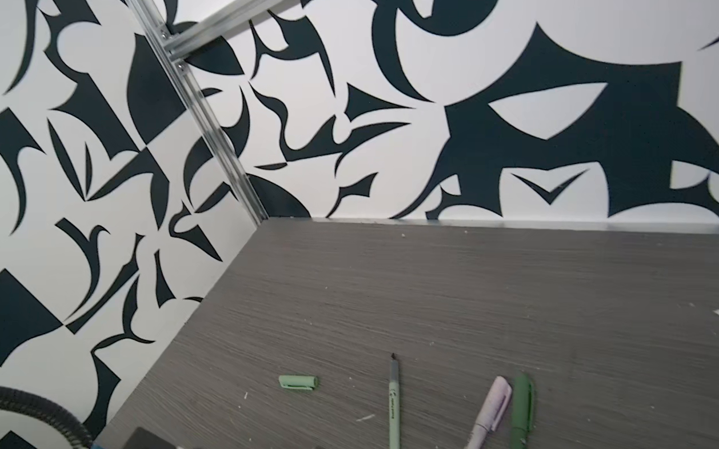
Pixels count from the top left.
> Could you figure out which of point x=51, y=149 and the pink pen at x=477, y=441 is farther away?
point x=51, y=149
> Could you figure out which of the dark green pen at x=519, y=447 and the pale green cap at x=297, y=382 is farther away?
the pale green cap
> Could you figure out which of point x=207, y=441 and point x=608, y=199 is farther away?
point x=608, y=199
> Could you figure out which of point x=282, y=245 and the pale green pen at x=393, y=411 is farther away?
point x=282, y=245
> Could you figure out which of point x=587, y=87 and point x=436, y=414 is farther away?
point x=587, y=87
